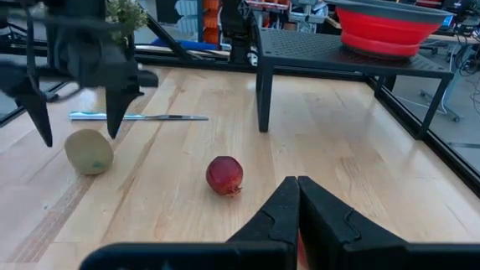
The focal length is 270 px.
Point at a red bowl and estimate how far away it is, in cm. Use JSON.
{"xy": [386, 26], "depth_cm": 41.8}
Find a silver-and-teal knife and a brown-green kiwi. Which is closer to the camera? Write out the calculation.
Silver-and-teal knife: pixel (77, 115), depth ≈ 45.7 cm
Brown-green kiwi: pixel (88, 147), depth ≈ 33.1 cm
Compare the depths: 33.1 < 45.7
Closer to the camera: brown-green kiwi
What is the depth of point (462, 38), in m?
2.227
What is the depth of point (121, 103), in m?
0.361
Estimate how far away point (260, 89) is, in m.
0.617
